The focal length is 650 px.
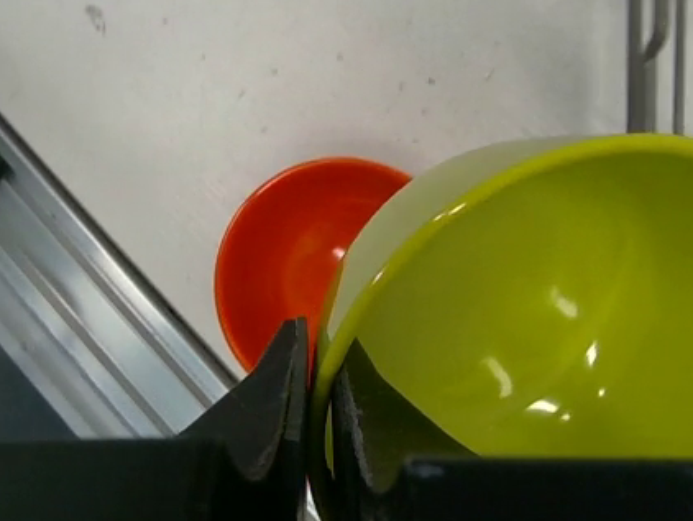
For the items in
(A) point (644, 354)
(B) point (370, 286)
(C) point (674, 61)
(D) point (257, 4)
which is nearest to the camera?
(B) point (370, 286)

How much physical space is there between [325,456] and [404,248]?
0.04m

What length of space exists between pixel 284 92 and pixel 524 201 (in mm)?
215

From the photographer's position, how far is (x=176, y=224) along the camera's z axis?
0.36 m

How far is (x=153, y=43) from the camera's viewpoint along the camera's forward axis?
1.167ft

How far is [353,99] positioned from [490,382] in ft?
0.66

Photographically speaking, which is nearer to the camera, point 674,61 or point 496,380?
point 496,380

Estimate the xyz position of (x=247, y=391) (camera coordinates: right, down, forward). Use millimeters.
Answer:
(-15, 20, 99)

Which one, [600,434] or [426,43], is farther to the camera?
[426,43]

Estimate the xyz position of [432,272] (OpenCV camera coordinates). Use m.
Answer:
(0.022, 0.003, 0.165)

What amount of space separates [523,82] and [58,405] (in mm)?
312

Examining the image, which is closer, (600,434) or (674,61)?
(600,434)

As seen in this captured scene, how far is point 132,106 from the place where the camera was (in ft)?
1.18

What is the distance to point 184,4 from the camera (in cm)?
35.2

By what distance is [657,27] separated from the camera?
31.7 centimetres

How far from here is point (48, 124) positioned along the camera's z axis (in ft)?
1.20

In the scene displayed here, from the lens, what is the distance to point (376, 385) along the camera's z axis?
4.03 inches

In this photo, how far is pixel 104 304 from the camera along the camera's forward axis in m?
0.36

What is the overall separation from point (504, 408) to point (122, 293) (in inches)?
9.79

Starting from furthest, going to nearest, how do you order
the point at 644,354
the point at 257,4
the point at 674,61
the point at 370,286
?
the point at 257,4 → the point at 674,61 → the point at 644,354 → the point at 370,286

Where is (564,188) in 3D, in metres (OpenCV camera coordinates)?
(0.053, -0.018, 0.158)

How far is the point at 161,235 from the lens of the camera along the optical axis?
1.177ft

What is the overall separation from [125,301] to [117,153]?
0.08m
